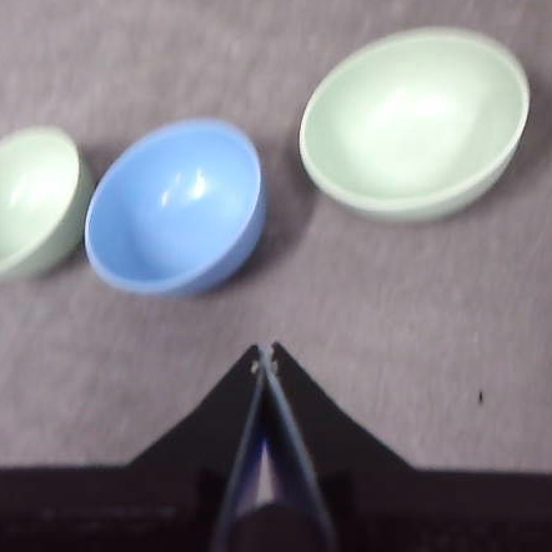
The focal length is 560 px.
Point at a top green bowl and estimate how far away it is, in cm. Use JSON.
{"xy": [412, 126], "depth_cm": 40.2}
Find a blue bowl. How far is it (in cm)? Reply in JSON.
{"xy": [176, 211], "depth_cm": 44.9}
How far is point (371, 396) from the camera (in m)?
0.329
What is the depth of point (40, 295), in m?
0.468
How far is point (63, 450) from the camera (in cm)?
38.9
